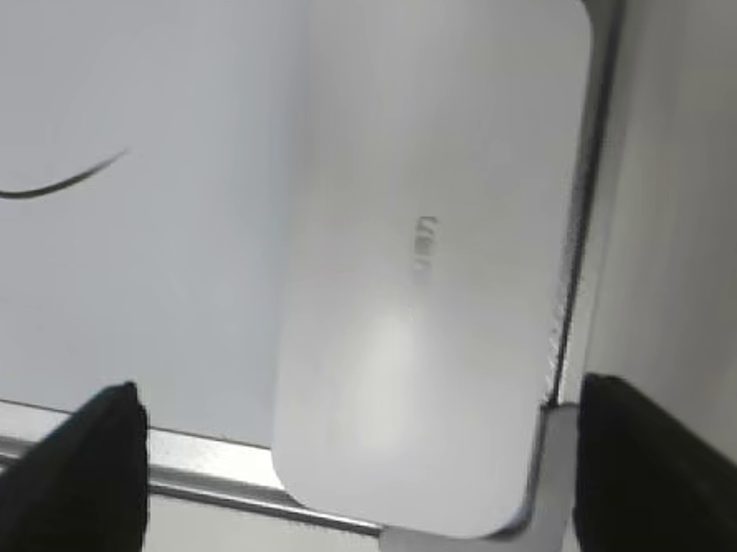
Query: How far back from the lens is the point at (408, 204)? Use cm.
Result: 18.5 cm from the camera.
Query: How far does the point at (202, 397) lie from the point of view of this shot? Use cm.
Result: The point at (202, 397) sits about 22.7 cm away.
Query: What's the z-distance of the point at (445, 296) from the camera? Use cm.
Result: 18.7 cm or so.
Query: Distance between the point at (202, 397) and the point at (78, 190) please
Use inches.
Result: Just about 2.6 in.
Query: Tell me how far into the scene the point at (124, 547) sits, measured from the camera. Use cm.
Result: It's 11.0 cm away.
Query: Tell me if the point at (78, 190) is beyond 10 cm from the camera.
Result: yes
